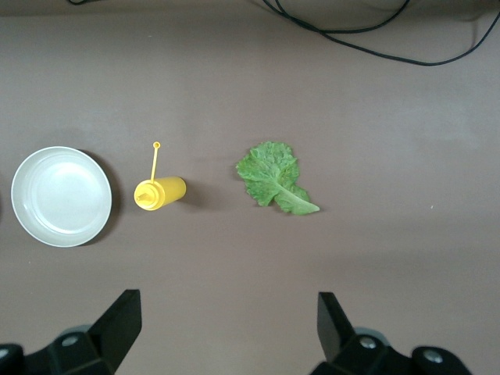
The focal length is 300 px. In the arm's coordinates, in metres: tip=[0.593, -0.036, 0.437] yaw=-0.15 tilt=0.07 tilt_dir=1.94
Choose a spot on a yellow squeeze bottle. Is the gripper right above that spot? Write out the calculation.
Yellow squeeze bottle: at (153, 193)
Going straight down, the gripper lands at: (252, 207)
Gap right in the picture: about -0.144 m
Gap up in the picture: about 0.039 m
Picture right, in the arm's axes = (cos(yaw), sin(yaw)) = (cos(-0.15), sin(-0.15)) = (0.989, -0.149)
Picture up, in the arm's axes = (-sin(yaw), cos(yaw)) = (0.149, 0.989)
Move = gap right * picture right + gap up * picture up = -0.144 * (0.989, -0.149) + 0.039 * (0.149, 0.989) = (-0.137, 0.060) m
Target = tip + move = (0.593, -0.036) + (-0.137, 0.060) = (0.456, 0.024) m
Length of the move = sqrt((-0.137)^2 + 0.060^2) = 0.150 m
Lined up (within 0.02 m)? 0.150 >= 0.02, so no
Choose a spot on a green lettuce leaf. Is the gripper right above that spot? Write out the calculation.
Green lettuce leaf: at (268, 169)
Going straight down, the gripper lands at: (252, 207)
Gap right in the picture: about 0.030 m
Gap up in the picture: about 0.073 m
Picture right, in the arm's axes = (cos(yaw), sin(yaw)) = (cos(-0.15), sin(-0.15)) = (0.989, -0.149)
Picture up, in the arm's axes = (-sin(yaw), cos(yaw)) = (0.149, 0.989)
Move = gap right * picture right + gap up * picture up = 0.030 * (0.989, -0.149) + 0.073 * (0.149, 0.989) = (0.041, 0.068) m
Target = tip + move = (0.593, -0.036) + (0.041, 0.068) = (0.634, 0.032) m
Length of the move = sqrt(0.041^2 + 0.068^2) = 0.079 m
Lined up (within 0.02 m)? 0.079 >= 0.02, so no
